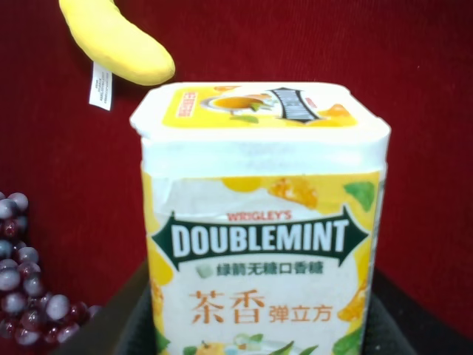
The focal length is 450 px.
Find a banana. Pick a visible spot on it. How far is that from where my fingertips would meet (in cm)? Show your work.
Where the fingertips would meet: at (252, 283), depth ~ 12.0 cm
Banana: at (109, 38), depth ~ 37.4 cm
Ahead = object depth - fingertip depth = 37.4 - 12.0 = 25.4 cm
Right of the fingertips ~ -11.0 cm
Down from the fingertips ~ -14.3 cm
Distance = sqrt(ahead**2 + right**2 + down**2) = sqrt(25.4**2 + (-11.0)**2 + (-14.3)**2) = 31.2 cm
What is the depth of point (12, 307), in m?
0.355
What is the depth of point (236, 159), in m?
0.071
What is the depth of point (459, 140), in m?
0.329
